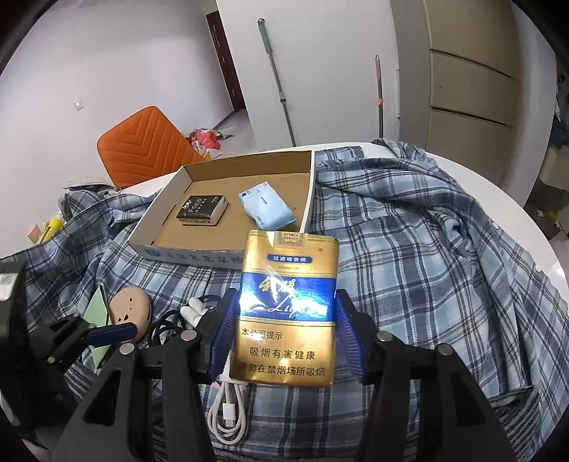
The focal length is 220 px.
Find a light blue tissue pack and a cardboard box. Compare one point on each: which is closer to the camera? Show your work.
Light blue tissue pack: at (261, 203), depth ≈ 25.8 cm
Cardboard box: at (159, 238), depth ≈ 30.2 cm
Compare the depths: 25.8 < 30.2
Closer: light blue tissue pack
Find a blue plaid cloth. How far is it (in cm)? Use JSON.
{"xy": [425, 263], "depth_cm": 19.5}
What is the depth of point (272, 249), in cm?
12.2
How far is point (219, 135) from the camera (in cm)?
266.9
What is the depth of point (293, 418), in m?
0.127
